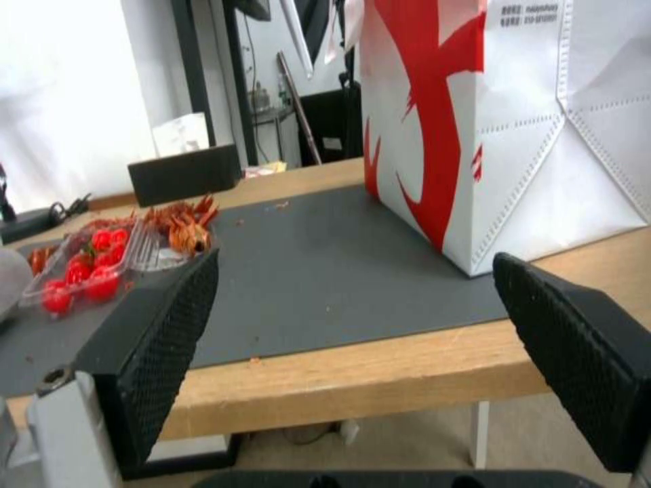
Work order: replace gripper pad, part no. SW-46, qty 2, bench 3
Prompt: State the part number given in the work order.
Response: SW-46

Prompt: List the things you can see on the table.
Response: A white bag with a red design, a clear plastic container of red tomato-like items, a pile of orange-red crayfish-like pieces, a black box-like object and a dark grey mat.

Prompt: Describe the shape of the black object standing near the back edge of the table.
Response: Rectangular and box-like

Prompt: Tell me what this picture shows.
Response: A gripper with two black textured fingers faces a wooden table holding food and a large bag in an indoor room.

Prompt: Pick the nearer of the bag at (516,129) and the point at (185,174). Return JSON.
Response: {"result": "bag"}

